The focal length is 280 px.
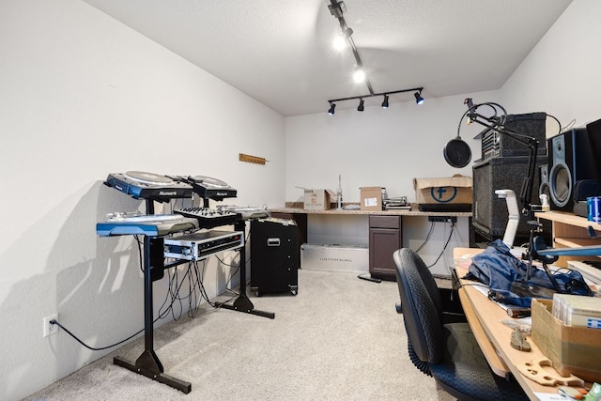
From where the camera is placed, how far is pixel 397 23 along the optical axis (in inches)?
84.8

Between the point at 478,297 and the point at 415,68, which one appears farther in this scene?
the point at 415,68

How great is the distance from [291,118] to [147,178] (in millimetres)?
3210

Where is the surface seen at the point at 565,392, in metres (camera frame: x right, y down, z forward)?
(0.61, 0.44, 0.64)

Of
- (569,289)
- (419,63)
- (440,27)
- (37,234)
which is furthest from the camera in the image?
(419,63)

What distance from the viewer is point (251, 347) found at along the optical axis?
2.09 metres

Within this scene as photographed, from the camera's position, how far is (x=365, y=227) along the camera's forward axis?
4.28 metres

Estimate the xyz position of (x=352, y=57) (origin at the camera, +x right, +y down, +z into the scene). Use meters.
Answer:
(0.51, -1.39, 2.72)

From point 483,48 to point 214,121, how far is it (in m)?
2.75

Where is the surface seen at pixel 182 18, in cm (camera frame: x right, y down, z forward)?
(-88, -136, 208)

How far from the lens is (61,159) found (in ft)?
5.85

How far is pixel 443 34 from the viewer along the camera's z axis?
2316 mm

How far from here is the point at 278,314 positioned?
104 inches

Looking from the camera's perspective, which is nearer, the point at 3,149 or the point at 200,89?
the point at 3,149

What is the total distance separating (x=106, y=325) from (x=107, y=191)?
98 centimetres

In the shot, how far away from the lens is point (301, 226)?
4363 millimetres

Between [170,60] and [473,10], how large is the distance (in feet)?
8.26

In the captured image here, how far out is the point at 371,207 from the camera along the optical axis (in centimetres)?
372

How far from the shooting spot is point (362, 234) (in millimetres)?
4305

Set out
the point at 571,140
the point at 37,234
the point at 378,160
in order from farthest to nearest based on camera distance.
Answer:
the point at 378,160
the point at 37,234
the point at 571,140

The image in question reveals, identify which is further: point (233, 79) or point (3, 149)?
point (233, 79)

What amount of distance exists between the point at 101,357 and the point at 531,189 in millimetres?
3000

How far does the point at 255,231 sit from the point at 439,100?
10.2 ft
